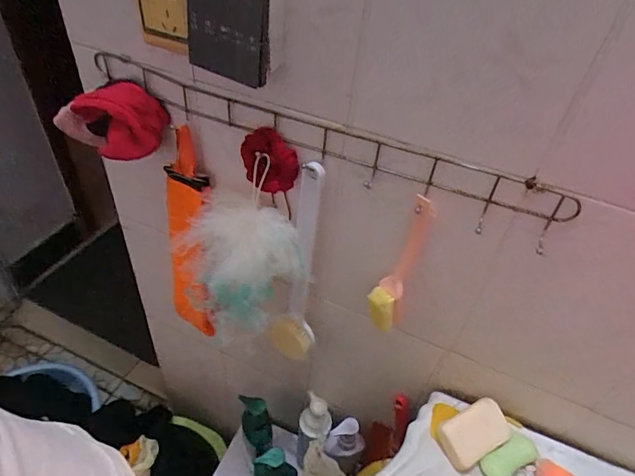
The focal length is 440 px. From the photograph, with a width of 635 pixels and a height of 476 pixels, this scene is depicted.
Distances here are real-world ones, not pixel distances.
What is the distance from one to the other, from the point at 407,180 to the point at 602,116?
7.24 inches

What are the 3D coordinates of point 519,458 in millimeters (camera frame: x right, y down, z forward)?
(271, 296, 590)

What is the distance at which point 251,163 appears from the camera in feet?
1.76

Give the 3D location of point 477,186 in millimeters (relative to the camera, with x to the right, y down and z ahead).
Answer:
(164, -53, 452)

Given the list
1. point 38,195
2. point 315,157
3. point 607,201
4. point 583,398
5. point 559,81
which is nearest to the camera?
point 559,81

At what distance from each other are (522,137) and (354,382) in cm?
51.5

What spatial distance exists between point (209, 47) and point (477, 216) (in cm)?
34.0

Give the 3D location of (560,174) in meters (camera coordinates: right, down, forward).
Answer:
(0.232, -0.060, 0.420)

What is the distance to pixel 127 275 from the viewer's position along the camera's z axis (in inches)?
54.77

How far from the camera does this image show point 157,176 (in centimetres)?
63.1

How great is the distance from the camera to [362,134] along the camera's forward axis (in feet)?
1.54

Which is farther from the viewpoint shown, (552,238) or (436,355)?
(436,355)

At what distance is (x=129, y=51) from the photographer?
21.39 inches

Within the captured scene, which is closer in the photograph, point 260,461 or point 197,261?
point 197,261

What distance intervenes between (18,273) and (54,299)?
13.8 cm

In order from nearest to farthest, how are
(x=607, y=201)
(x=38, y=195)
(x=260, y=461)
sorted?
(x=607, y=201) < (x=260, y=461) < (x=38, y=195)

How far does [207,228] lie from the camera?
0.56 meters

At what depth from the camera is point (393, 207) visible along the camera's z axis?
0.51 meters

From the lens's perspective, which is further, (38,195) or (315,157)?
(38,195)

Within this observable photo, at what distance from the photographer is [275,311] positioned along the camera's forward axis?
0.69 metres

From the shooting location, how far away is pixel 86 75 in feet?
2.00

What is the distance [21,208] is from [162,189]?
978 mm

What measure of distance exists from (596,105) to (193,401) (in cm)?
115.6
